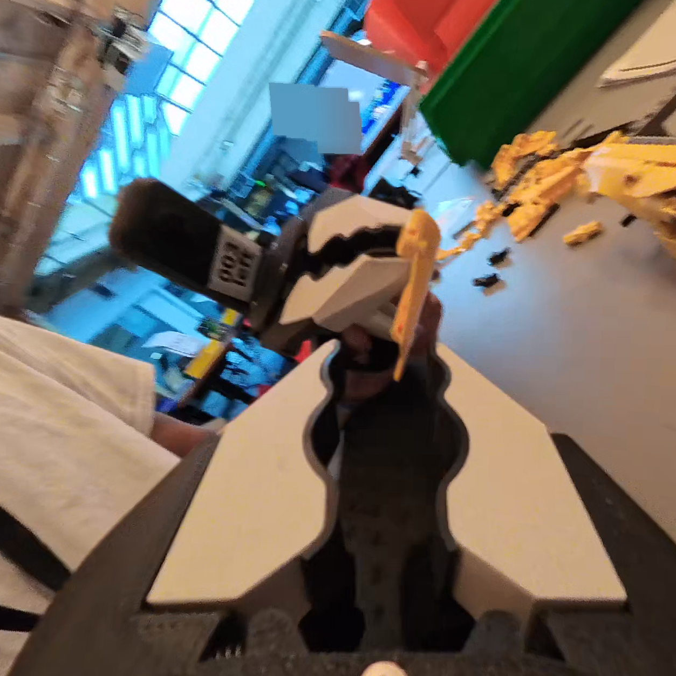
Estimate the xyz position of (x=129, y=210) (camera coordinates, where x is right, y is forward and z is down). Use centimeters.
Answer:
(-10.2, 24.4, -6.1)

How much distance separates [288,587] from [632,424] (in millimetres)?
164

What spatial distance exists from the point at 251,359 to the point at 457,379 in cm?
503.3

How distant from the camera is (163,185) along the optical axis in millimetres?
254

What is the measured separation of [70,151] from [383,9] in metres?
4.93

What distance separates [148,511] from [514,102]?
58.9 cm

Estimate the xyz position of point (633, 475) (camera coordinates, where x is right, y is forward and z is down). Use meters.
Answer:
(0.114, 0.149, 0.053)

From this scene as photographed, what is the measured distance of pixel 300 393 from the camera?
108 mm

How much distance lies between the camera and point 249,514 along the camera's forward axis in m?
0.07

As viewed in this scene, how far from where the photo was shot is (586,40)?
1.608 feet

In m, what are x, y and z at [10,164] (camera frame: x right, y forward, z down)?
(-3.148, 4.968, -1.627)

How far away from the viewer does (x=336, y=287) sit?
7.53 inches

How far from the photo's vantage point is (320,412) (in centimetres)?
10.1

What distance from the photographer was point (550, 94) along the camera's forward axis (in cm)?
51.7

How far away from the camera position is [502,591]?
0.06 meters

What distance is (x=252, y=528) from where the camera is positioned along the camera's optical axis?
0.07 m

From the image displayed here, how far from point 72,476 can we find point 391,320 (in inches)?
9.81
